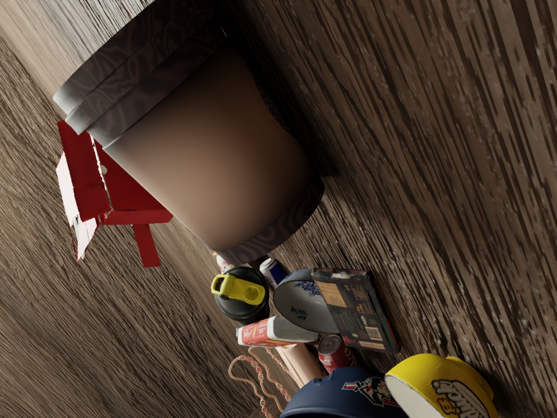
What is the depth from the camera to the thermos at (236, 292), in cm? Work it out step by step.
Edges: (211, 291), (269, 291)
Real size parallel to the image plane: about 10.8 cm
Apparent size = 269 - 211 = 58 px
Focal length: about 530 px
Depth = focal length * real size / apparent size = 530 * 10.8 / 58 = 98.7 cm
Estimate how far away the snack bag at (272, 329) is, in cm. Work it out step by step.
Edges: (238, 342), (318, 333)
Real size parallel to the image plane: about 13.9 cm
Apparent size = sqrt((318 - 238)^2 + (342 - 333)^2) = 81 px
Depth = focal length * real size / apparent size = 530 * 13.9 / 81 = 91.0 cm
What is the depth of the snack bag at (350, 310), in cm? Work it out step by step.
Edges: (312, 270), (399, 351)
Real size parallel to the image plane: about 14.5 cm
Apparent size = sqrt((399 - 312)^2 + (351 - 270)^2) = 119 px
Depth = focal length * real size / apparent size = 530 * 14.5 / 119 = 64.6 cm
